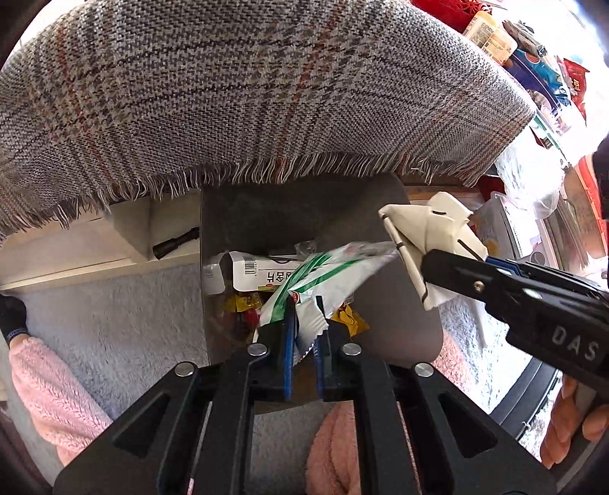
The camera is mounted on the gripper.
1. Work out how far the grey plaid fringed cloth at pixel 247,95 is from the camera's viewpoint. I need it in centimetres. Tell me briefly.
Around 9.9 cm.
2. Guess how far the spot at 415,247 is from the lens. I need it in centimetres. Answer in a sentence.
I'd estimate 11.8 cm.
3. Which of these is closer to the viewer: the spot at 163,180 or the white barcoded carton at pixel 262,272? Answer in a sentence.
The spot at 163,180 is nearer.
4. how far is the white barcoded carton at pixel 262,272 from the spot at 419,101 in real life
I need it in centimetres. Answer in a sentence.
The distance is about 23.8 cm.
5. How much distance separates the camera from the spot at 219,205 (centimetres)? Tell me briefly.
Somewhere near 16.9 cm.
6. What distance separates the spot at 165,91 from the camera (centimetres)? Answer in a sentence.
It's about 7.7 cm away.
